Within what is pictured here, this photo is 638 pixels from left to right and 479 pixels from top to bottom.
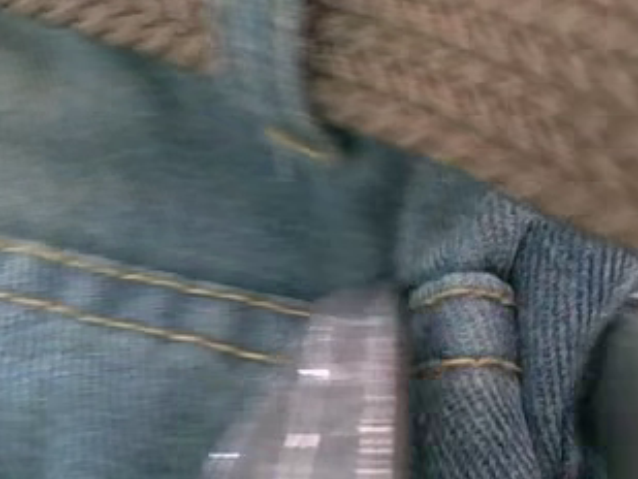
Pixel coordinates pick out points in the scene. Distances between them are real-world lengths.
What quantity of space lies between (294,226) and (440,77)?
1.24 inches

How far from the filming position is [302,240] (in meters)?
0.101

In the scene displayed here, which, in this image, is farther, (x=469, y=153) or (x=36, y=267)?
(x=36, y=267)

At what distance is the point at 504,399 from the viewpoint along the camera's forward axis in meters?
0.082

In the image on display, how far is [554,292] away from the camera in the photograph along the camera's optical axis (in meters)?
0.086

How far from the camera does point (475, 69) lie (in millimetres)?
73

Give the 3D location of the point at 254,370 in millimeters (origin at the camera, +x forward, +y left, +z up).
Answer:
(99, 7, -15)

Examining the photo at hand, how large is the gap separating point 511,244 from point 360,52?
0.027 meters

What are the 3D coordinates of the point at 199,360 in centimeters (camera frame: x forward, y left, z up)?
(10.0, 1.4, -1.4)

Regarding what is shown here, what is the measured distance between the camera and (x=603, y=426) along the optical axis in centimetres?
8.3

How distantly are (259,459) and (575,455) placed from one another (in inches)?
1.40

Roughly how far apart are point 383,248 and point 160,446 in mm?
35

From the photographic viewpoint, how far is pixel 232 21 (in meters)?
0.085

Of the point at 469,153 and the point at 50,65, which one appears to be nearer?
the point at 469,153

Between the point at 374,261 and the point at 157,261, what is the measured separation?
0.027 m

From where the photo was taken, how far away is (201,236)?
103 mm

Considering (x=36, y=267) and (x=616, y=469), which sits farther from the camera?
(x=36, y=267)

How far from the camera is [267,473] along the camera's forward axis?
2.58 inches

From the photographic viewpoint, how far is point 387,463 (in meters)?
0.063

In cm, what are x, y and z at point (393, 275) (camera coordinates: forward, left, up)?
(9.8, -0.9, -0.4)
